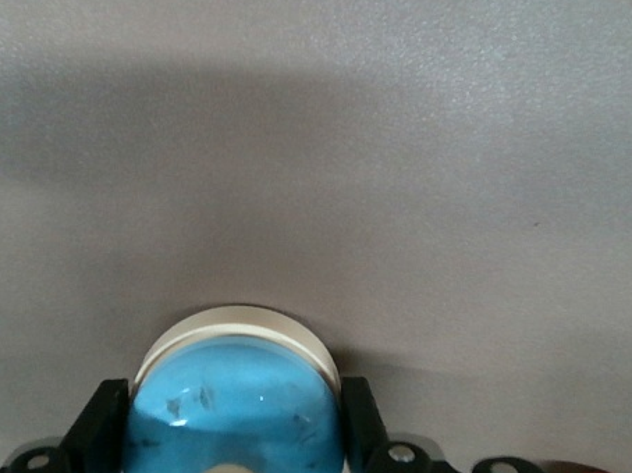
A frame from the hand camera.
Of the two, the surface at (501, 192) and the bell seen at (234, 405), the farther is the surface at (501, 192).
The distance from the bell seen at (234, 405) to the surface at (21, 66) is 4.2in.
The distance from the camera to the surface at (120, 78) is 5.5in.
Straight-line distance, the surface at (362, 390) to the surface at (595, 217): 3.1in.
From the surface at (341, 323) to the surface at (336, 103) it is 2.5in.
From where the picture was taken, the surface at (362, 390) is about 5.9in away.
The camera's distance to the surface at (21, 66) comes out to 5.4in.
